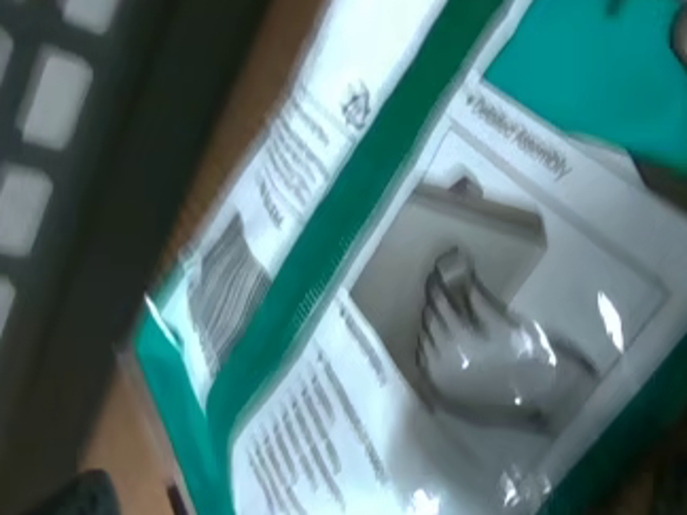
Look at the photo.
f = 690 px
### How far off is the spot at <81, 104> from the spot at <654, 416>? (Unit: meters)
0.181 m

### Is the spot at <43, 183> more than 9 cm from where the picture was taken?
yes

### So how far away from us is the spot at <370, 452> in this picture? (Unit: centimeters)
12.2 cm

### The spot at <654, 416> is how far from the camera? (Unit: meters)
0.093 m

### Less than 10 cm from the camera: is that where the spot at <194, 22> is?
no

